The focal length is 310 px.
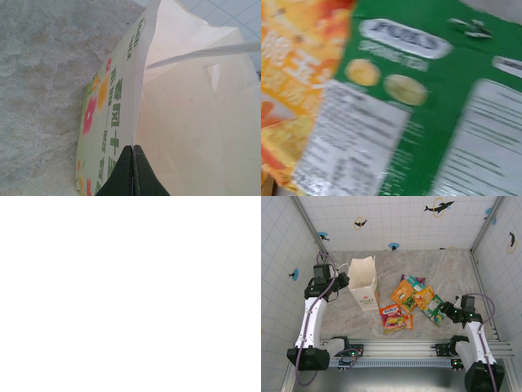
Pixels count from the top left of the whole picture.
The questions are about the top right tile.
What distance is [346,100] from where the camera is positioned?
149mm

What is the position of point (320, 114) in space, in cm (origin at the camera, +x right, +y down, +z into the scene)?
(-3.6, 0.8, 15.5)

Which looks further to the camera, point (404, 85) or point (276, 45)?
point (276, 45)

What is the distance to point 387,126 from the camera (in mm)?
139

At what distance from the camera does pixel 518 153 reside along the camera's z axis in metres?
0.124

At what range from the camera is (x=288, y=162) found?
0.178 m

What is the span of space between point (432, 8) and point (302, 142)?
0.103 meters

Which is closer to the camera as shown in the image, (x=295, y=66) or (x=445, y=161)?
(x=445, y=161)

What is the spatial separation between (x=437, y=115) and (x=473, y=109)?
1.5cm

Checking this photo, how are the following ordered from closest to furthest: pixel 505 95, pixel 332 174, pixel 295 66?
pixel 505 95 → pixel 332 174 → pixel 295 66

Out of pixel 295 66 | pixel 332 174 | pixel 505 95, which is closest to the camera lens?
pixel 505 95

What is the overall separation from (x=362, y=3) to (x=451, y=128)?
2.99 inches

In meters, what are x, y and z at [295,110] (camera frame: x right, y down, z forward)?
(-0.055, 0.008, 0.177)

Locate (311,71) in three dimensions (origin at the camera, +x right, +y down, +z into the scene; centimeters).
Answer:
(-4.5, -1.4, 17.3)

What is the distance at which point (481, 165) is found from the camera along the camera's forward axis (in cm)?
12.7

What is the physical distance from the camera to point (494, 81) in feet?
0.426

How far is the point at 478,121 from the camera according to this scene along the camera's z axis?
0.129m

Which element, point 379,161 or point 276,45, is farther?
point 276,45

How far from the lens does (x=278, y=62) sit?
17.5 cm

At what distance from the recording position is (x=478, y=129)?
0.129 metres

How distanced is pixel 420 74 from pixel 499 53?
0.035 metres

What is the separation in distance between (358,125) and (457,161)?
0.048 metres

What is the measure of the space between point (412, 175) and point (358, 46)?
6.7 centimetres
